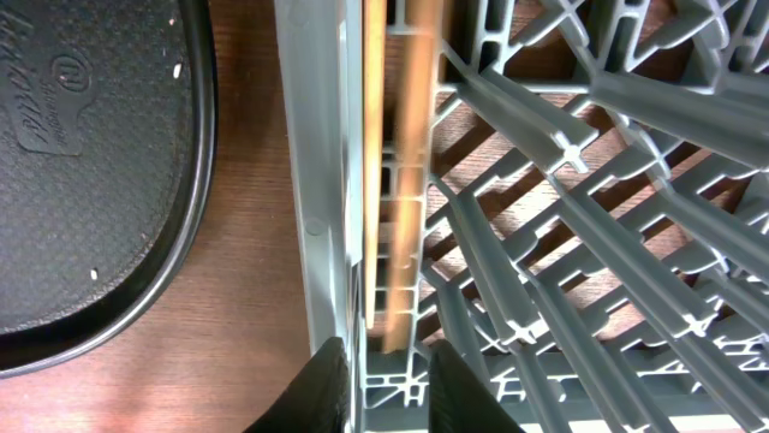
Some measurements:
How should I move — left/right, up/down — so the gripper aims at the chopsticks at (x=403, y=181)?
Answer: Right: 0.9 cm and up: 1.3 cm.
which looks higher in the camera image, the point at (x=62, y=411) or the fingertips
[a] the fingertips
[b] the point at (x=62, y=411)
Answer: [a] the fingertips
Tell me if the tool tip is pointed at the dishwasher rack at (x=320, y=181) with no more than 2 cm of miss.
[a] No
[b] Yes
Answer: [a] No
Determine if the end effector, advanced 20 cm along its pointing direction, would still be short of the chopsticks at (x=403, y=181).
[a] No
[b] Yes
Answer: [a] No
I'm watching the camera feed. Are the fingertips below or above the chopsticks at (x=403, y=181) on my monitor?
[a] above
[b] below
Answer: [b] below
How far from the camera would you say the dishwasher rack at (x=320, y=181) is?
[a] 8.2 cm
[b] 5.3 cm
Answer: [a] 8.2 cm
